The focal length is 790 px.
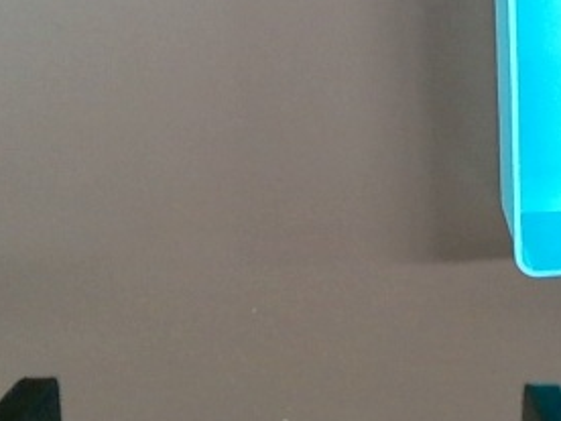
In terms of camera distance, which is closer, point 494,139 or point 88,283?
point 494,139

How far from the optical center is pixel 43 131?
605 mm

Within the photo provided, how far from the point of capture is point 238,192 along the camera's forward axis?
606mm

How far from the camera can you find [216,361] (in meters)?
0.648

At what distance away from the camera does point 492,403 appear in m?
0.638

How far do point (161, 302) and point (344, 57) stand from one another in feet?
0.783

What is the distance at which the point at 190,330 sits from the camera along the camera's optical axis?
0.642 meters

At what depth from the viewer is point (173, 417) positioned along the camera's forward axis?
66.6cm

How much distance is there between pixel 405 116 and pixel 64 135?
25.7cm

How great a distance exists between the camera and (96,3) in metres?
0.573

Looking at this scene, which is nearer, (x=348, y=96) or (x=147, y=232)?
(x=348, y=96)

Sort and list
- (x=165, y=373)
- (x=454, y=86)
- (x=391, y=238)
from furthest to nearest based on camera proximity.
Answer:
1. (x=165, y=373)
2. (x=391, y=238)
3. (x=454, y=86)

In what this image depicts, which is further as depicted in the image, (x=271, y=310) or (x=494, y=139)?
(x=271, y=310)

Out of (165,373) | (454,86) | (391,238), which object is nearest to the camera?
(454,86)

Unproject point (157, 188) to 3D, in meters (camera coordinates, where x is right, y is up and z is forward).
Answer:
(-0.092, 0.018, 0.610)

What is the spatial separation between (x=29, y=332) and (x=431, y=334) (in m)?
0.317

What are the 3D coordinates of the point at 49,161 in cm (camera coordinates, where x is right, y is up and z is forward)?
(-17.3, 3.8, 61.2)

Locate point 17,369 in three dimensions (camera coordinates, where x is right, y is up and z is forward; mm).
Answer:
(-208, -124, 665)

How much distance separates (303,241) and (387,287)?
0.075m

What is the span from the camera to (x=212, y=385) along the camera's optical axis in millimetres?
654

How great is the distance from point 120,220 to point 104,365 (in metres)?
0.121

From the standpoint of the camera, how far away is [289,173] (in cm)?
59.8

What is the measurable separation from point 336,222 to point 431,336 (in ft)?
0.392
